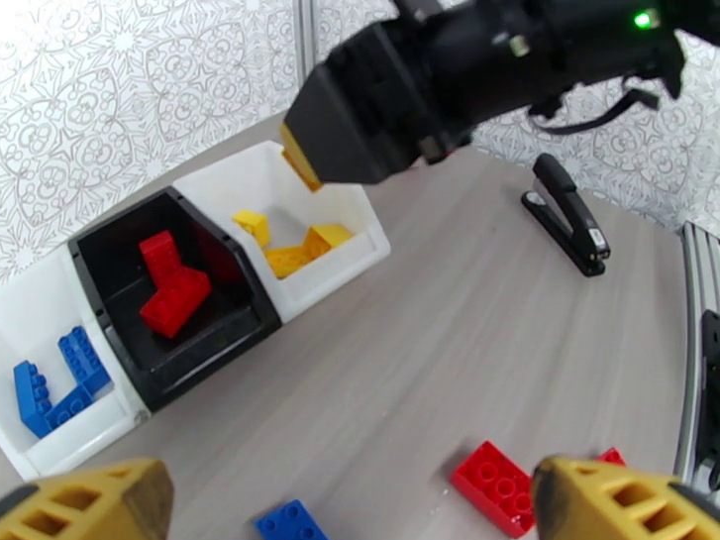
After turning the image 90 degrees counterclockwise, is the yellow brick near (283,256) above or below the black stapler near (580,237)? Below
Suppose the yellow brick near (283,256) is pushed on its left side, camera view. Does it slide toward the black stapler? Yes
